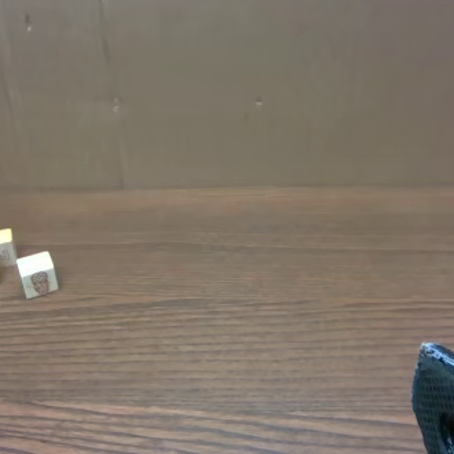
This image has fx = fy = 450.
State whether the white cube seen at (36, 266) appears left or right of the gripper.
left
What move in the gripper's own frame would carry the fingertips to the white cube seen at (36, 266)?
left by 6.0 inches, down by 6.2 inches and forward by 11.3 inches
